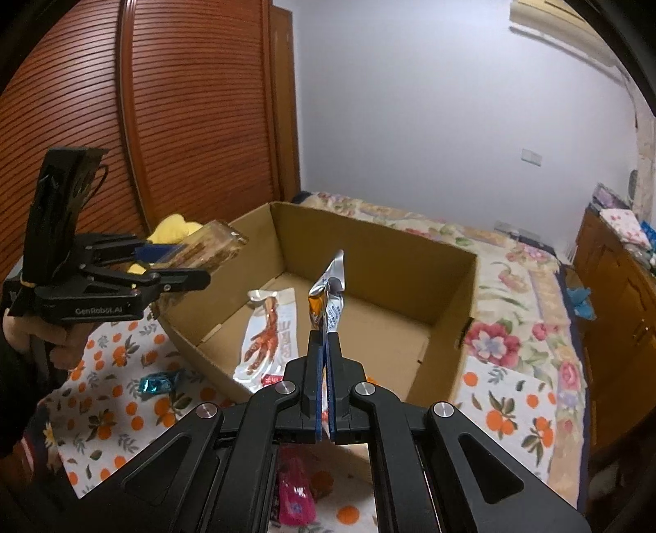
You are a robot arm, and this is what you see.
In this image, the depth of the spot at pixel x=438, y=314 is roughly 11.9 in.
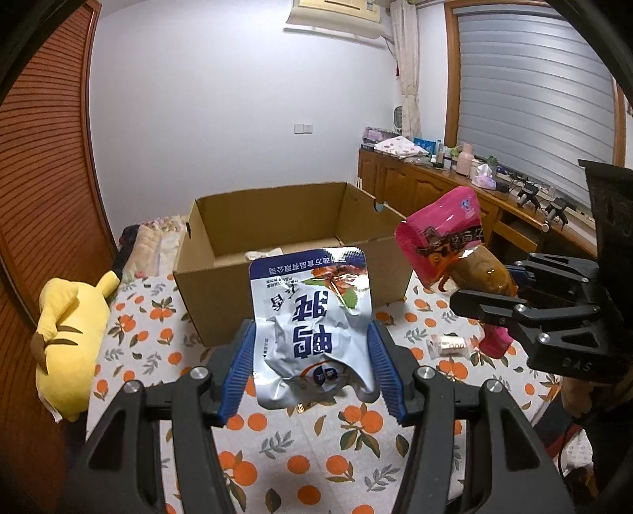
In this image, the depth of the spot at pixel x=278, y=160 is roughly 79.5 in.
